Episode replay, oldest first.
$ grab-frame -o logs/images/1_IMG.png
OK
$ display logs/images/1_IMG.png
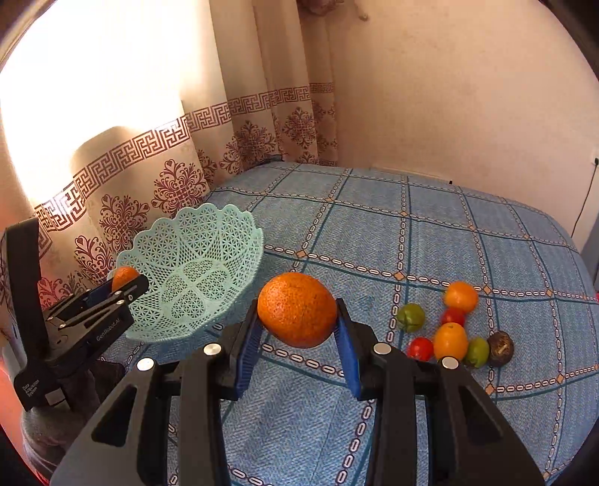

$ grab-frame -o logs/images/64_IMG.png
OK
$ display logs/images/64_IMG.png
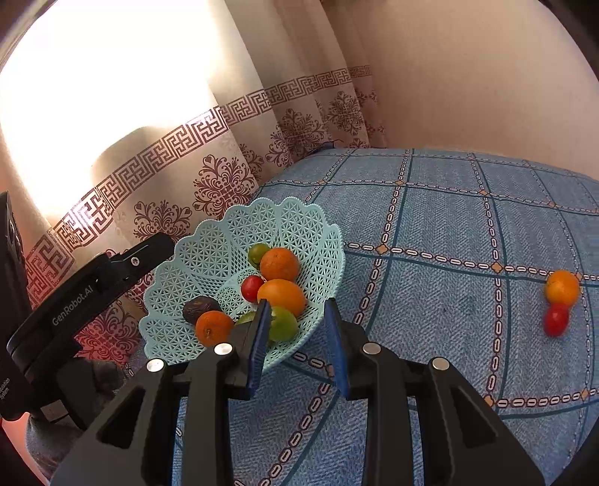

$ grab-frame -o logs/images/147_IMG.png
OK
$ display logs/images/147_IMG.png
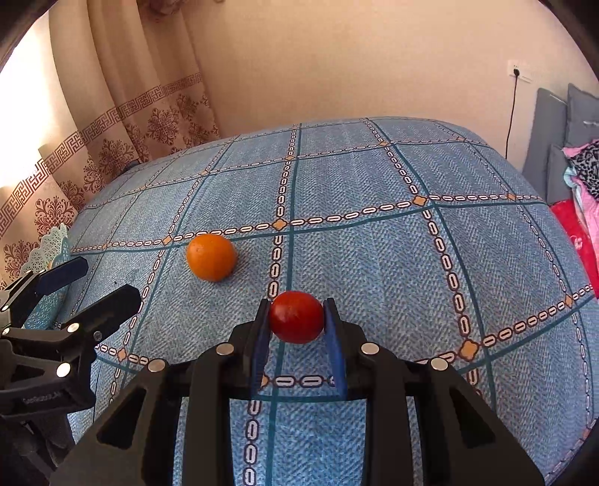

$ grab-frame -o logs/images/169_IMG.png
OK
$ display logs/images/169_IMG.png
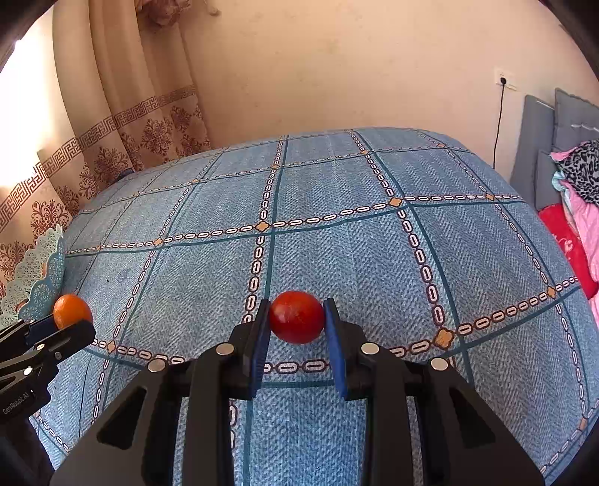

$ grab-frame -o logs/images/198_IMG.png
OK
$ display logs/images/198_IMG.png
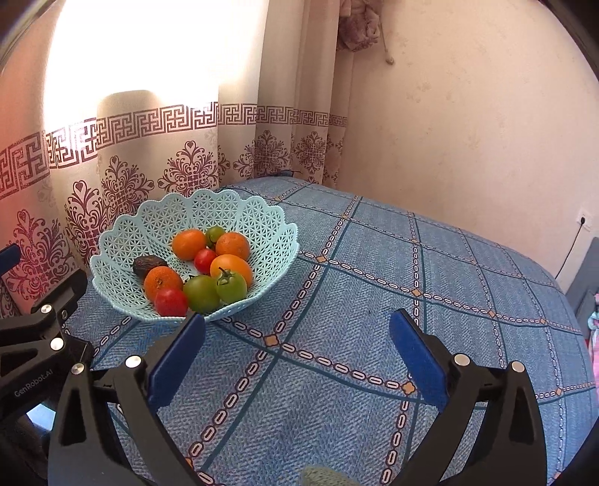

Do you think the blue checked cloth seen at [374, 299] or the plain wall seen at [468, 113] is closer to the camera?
Going with the blue checked cloth.
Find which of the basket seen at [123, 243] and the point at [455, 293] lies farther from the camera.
The point at [455, 293], by depth.
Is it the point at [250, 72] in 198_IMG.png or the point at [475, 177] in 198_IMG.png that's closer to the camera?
I'd say the point at [250, 72] in 198_IMG.png.
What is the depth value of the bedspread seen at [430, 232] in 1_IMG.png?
The bedspread seen at [430, 232] in 1_IMG.png sits about 0.301 m away.
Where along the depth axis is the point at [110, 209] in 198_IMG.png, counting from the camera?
Its depth is about 0.280 m.
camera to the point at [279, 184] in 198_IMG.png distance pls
Close to 0.487 m.
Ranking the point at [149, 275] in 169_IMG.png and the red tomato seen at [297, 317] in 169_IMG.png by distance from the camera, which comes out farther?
The point at [149, 275] in 169_IMG.png is the more distant one.
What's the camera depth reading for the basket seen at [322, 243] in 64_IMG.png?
About 0.219 m from the camera.
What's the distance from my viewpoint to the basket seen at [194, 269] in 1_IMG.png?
It's 0.294 m away.
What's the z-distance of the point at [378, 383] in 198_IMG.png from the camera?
I'd estimate 0.157 m.
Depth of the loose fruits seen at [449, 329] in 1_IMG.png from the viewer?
Depth: 0.162 m.
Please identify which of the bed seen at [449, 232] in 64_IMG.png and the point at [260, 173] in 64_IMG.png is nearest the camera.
I'd say the bed seen at [449, 232] in 64_IMG.png.
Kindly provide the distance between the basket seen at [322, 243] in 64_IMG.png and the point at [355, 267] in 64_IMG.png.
My estimate is 0.043 m.
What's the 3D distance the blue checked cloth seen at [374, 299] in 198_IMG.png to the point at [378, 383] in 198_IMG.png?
The distance is about 0.100 m.
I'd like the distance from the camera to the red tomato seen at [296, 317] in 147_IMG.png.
About 0.105 m from the camera.
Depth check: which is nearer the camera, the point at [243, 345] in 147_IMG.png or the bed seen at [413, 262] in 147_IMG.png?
That would be the point at [243, 345] in 147_IMG.png.
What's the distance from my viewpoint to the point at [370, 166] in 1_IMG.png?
Approximately 1.052 m.
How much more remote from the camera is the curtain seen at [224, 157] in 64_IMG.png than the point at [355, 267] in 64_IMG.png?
Depth difference is 0.129 m.
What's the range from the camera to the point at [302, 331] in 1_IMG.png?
Maybe 0.094 m.
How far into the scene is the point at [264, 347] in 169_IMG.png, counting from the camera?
The point at [264, 347] in 169_IMG.png sits about 0.093 m away.
